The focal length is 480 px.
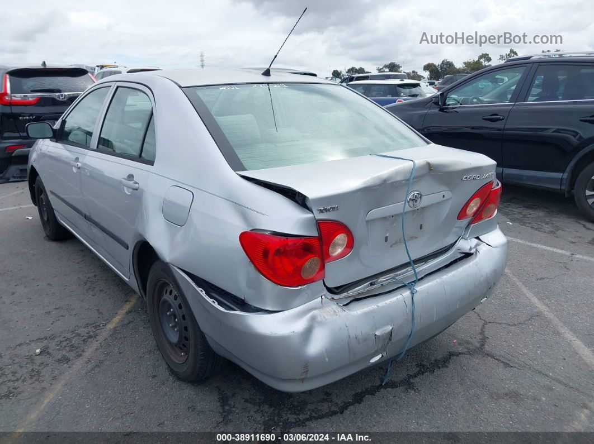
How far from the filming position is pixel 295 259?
1.88 metres

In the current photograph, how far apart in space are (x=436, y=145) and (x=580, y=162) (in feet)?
10.2

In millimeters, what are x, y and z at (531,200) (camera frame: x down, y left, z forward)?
(-278, -2981, 6094)

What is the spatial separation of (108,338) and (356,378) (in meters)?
1.60

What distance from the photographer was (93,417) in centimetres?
234

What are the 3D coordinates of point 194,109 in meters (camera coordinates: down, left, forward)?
(-0.58, 0.53, 2.47)

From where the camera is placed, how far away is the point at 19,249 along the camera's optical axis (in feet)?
15.3

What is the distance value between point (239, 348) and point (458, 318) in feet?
3.85

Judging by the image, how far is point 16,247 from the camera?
473cm

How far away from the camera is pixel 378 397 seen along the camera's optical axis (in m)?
2.45

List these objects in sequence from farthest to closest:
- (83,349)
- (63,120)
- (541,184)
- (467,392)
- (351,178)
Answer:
(541,184) > (63,120) > (83,349) > (467,392) > (351,178)

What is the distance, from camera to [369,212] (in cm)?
203

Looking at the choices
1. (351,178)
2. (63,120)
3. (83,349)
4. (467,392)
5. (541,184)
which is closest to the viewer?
(351,178)

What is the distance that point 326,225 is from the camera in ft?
6.28

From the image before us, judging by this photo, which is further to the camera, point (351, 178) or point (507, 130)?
point (507, 130)

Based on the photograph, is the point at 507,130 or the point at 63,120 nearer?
the point at 63,120

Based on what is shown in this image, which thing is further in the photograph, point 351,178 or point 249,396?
point 249,396

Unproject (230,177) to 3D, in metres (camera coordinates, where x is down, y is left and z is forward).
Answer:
(-0.19, 0.29, 2.10)

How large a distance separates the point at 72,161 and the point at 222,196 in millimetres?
2133

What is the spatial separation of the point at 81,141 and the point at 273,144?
195 centimetres

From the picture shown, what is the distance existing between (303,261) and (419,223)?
0.68 m

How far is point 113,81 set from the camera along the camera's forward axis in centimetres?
344

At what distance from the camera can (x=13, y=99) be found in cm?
725
